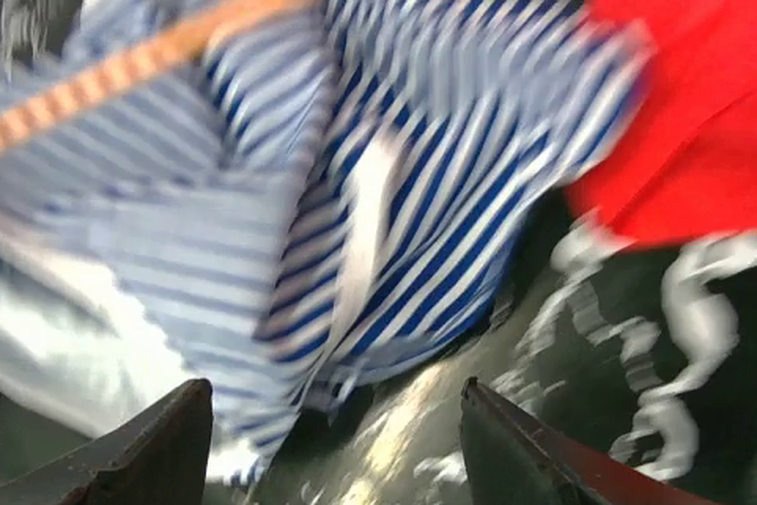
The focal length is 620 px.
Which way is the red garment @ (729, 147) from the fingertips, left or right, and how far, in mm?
It comes to 129 mm to the right.
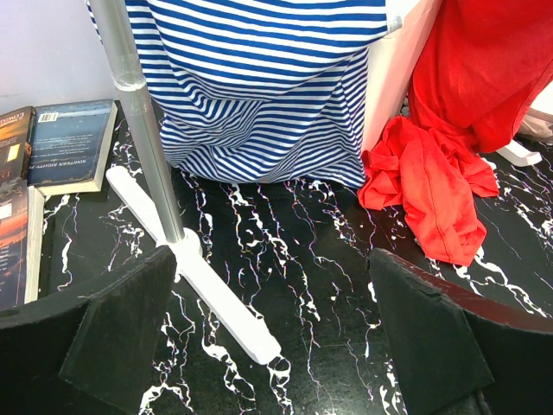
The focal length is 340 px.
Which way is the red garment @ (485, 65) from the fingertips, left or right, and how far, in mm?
It comes to 261 mm to the right.
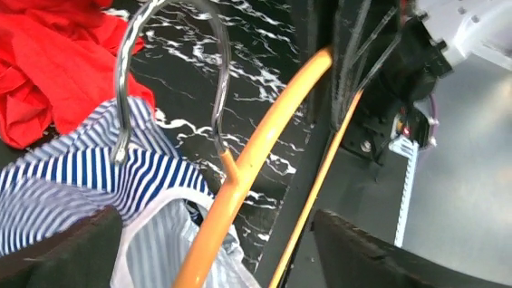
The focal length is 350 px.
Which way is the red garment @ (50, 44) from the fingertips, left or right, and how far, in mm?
It comes to 211 mm to the left.
